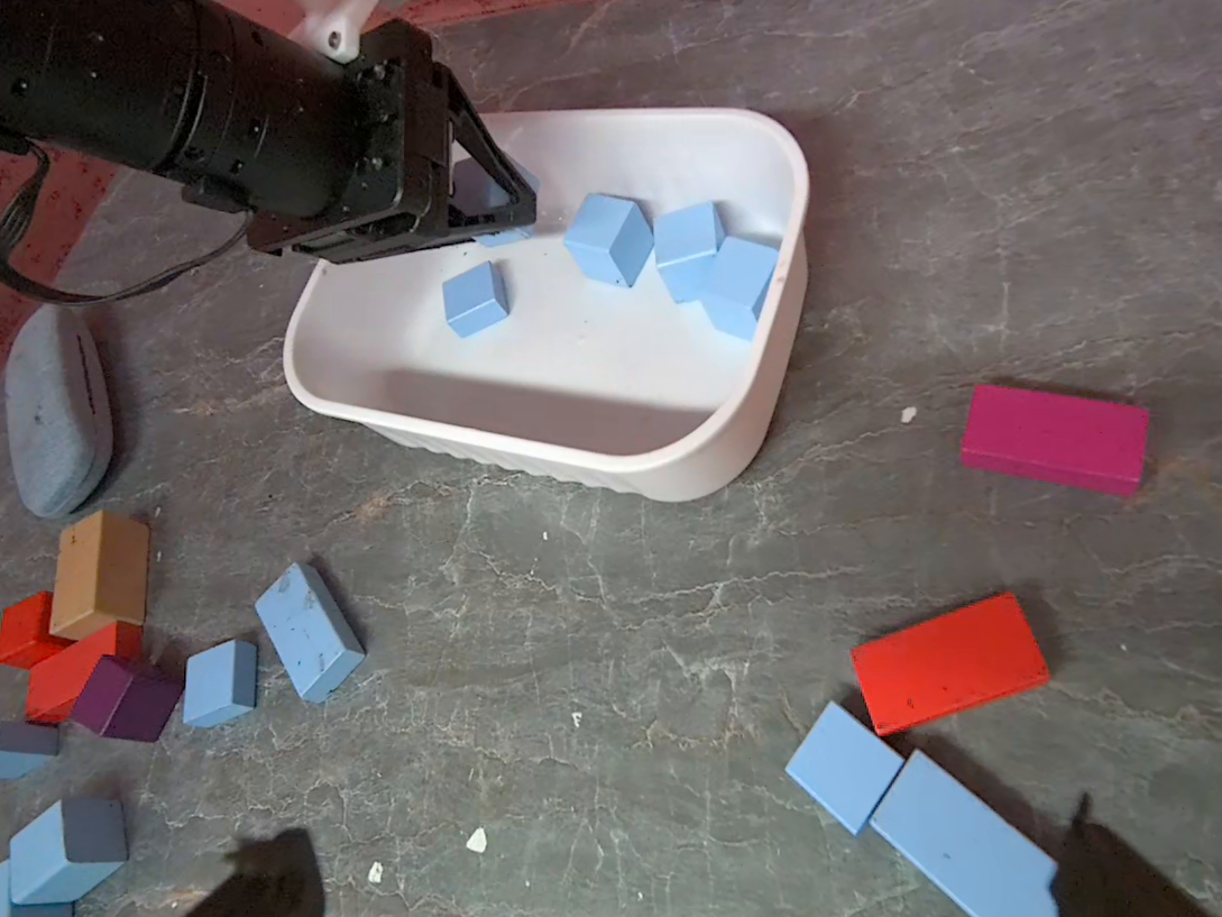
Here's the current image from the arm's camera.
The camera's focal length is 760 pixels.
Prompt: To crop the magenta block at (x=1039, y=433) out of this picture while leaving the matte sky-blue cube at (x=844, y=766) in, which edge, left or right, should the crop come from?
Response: Right.

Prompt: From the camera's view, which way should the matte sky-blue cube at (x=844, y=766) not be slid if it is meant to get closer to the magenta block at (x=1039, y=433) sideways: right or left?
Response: Left.

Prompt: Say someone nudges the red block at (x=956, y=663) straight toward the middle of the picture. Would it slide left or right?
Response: Left.

